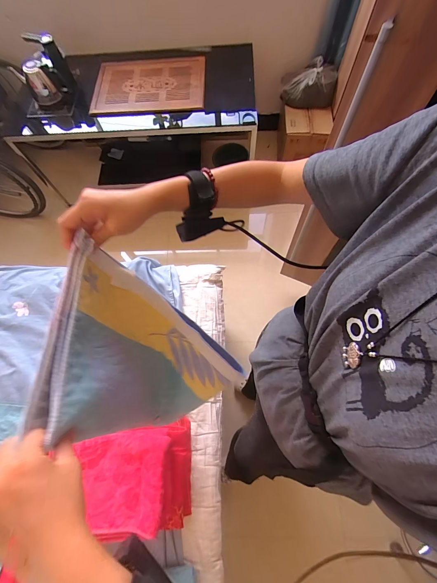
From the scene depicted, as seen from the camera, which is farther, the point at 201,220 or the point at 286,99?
the point at 286,99

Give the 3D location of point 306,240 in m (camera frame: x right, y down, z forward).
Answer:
(0.334, -0.193, 1.027)

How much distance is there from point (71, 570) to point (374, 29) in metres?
0.77

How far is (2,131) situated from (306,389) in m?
2.49

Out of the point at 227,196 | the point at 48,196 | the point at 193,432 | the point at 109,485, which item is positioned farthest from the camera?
the point at 48,196

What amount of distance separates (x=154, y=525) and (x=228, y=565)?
2.394ft

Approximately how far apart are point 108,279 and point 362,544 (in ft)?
4.56

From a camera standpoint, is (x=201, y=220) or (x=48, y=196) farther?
(x=48, y=196)

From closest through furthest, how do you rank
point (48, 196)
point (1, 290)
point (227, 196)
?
point (227, 196) < point (1, 290) < point (48, 196)

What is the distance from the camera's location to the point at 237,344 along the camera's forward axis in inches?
54.71

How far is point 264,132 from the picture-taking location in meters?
1.80

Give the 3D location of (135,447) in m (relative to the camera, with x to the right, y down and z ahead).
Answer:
(-0.202, 0.378, 0.653)

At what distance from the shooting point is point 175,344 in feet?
1.58

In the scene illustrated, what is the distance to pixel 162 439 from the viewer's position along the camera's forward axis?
68.2 cm

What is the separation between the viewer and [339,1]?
3.831 feet

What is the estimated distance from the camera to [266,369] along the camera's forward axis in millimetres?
452

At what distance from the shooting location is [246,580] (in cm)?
100.7

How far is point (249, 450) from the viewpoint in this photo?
2.156 feet

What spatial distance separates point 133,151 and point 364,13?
1.24 m

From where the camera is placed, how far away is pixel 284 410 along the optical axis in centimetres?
41.5

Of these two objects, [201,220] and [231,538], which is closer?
[201,220]

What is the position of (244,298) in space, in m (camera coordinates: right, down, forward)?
(0.140, 0.036, 1.449)

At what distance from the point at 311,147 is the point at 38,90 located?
55.30 inches
